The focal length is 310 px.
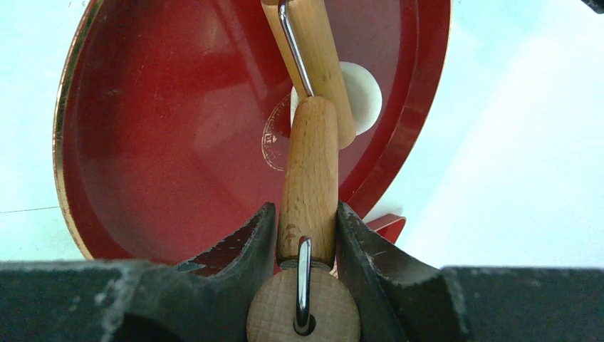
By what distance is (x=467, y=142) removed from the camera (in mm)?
523

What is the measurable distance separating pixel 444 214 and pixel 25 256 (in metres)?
0.569

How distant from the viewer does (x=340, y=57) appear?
22.2cm

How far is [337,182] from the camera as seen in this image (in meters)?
0.140

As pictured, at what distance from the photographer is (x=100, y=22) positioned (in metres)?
0.119

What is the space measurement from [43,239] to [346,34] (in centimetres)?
21.7

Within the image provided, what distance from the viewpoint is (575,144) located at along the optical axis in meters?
0.424

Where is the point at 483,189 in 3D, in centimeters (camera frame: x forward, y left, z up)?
(51.0, -30.0, -2.9)

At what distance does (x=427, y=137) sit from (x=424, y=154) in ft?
0.112

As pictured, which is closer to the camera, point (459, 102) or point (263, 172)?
point (263, 172)

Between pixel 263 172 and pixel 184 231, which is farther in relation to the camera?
pixel 263 172

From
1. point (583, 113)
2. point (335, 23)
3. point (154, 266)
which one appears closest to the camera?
point (154, 266)

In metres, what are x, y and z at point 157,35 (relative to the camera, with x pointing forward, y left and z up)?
(0.136, 0.066, 0.061)

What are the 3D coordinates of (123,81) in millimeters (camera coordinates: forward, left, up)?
(137, 81, 41)

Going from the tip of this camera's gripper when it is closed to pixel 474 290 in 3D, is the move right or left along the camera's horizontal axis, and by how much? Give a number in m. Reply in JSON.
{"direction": "right", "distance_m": 0.019}

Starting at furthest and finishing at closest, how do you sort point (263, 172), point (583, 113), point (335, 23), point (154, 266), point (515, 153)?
point (515, 153) → point (583, 113) → point (263, 172) → point (335, 23) → point (154, 266)

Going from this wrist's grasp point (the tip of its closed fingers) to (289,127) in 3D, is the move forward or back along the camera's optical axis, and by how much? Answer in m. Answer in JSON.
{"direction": "forward", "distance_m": 0.076}

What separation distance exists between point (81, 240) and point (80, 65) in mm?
76

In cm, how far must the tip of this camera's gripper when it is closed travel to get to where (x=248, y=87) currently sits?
8.3

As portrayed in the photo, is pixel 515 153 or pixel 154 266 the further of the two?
pixel 515 153

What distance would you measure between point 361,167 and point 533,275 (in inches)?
11.78

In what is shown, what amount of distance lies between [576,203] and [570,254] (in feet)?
0.246

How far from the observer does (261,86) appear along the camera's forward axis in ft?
0.621

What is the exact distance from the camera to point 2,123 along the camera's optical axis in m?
0.120

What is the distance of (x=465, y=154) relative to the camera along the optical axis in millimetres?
527

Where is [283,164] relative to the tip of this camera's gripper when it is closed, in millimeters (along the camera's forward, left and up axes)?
(94, 16, 23)

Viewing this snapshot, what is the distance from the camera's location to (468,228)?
530mm
